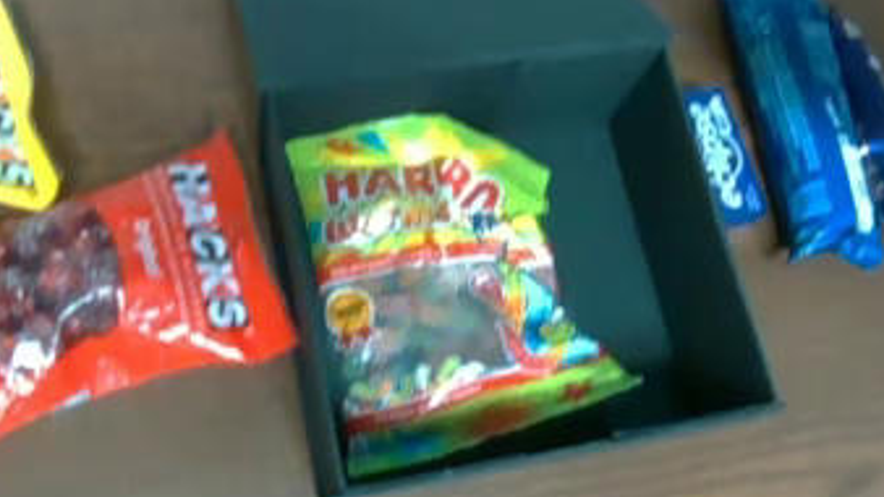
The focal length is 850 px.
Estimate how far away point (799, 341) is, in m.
0.460
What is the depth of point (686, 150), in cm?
40.3
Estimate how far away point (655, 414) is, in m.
0.436
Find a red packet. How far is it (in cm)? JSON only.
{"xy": [92, 296], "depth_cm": 38.2}
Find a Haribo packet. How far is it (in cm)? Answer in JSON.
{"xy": [464, 359], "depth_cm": 40.1}
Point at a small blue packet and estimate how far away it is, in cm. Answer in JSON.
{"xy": [720, 139], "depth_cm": 46.2}
